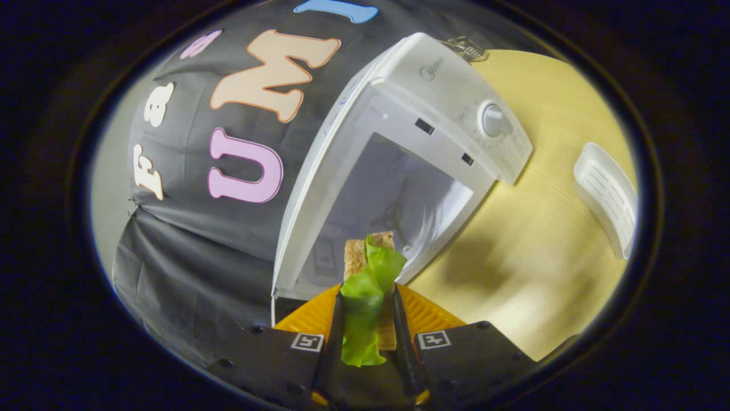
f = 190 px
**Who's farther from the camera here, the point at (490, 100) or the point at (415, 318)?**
The point at (490, 100)

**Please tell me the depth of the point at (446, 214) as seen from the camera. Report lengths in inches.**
~11.0 inches

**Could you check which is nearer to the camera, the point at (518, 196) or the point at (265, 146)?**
The point at (518, 196)

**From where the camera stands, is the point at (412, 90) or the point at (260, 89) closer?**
The point at (412, 90)

